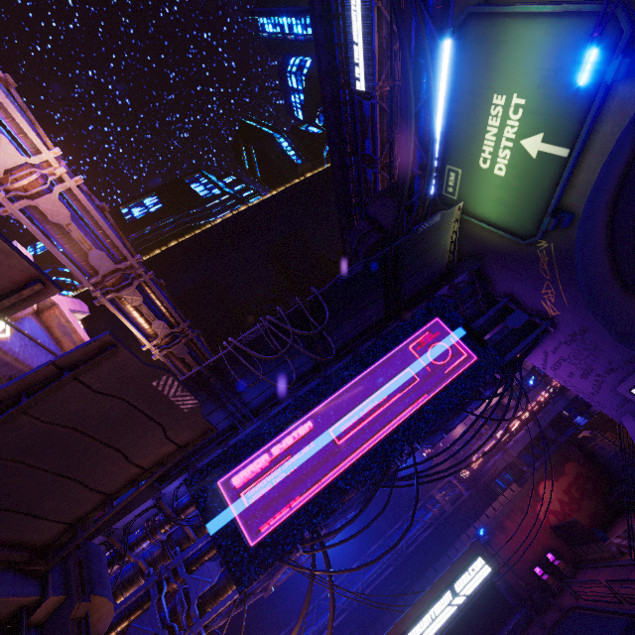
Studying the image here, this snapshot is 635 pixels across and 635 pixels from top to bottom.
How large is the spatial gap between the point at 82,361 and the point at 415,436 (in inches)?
476

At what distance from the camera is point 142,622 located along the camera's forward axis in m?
11.0

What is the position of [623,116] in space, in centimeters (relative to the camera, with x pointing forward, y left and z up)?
(982, -947, 621)

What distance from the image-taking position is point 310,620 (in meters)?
26.6

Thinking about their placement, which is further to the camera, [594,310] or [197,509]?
[594,310]

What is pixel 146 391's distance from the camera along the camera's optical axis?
19.4 feet

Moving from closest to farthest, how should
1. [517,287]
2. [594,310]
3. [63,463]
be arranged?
[63,463] < [594,310] < [517,287]

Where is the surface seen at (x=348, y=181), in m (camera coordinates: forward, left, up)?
(48.12, -4.74, 20.68)

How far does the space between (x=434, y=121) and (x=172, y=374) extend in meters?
14.3

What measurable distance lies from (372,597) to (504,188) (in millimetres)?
33797

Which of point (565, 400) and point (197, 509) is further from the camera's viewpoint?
point (565, 400)

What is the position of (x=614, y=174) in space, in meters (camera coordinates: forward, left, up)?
(11.91, -11.15, 5.38)

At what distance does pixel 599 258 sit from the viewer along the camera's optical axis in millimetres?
14062

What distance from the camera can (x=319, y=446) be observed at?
13.0 meters

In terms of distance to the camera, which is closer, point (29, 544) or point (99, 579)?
point (29, 544)

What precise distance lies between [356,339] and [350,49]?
118 feet

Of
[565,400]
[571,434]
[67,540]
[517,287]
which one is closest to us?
[67,540]

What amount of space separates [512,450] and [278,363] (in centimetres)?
3117

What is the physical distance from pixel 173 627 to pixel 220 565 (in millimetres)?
2342

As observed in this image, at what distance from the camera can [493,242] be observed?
16.2m

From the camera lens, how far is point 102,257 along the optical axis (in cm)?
1439

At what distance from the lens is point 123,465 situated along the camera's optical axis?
6789 mm

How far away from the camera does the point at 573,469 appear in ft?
99.7
